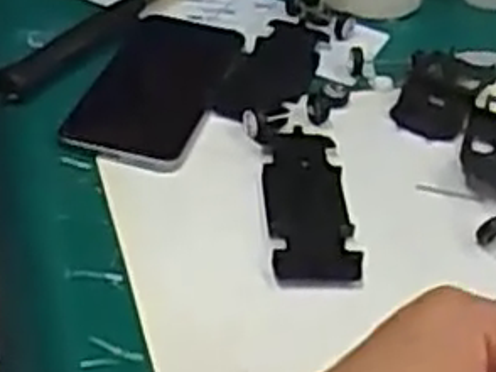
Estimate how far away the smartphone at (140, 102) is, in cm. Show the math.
Edge pixels: (188, 21), (112, 157)
Actual size across the line of sight ≈ 9.9 cm
Size in pixels = √((188 − 112)² + (157 − 21)²) = 156 px
Focal length ≈ 1060 px
Depth = focal length × actual size ÷ size in pixels = 1060 × 9.9 ÷ 156 = 67.3 cm
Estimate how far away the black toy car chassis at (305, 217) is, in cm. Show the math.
Edge pixels: (299, 129), (320, 286)
Actual size across the line of sight ≈ 9.0 cm
Size in pixels = √((320 − 299)² + (286 − 129)²) = 158 px
Depth = focal length × actual size ÷ size in pixels = 1060 × 9.0 ÷ 158 = 60.4 cm
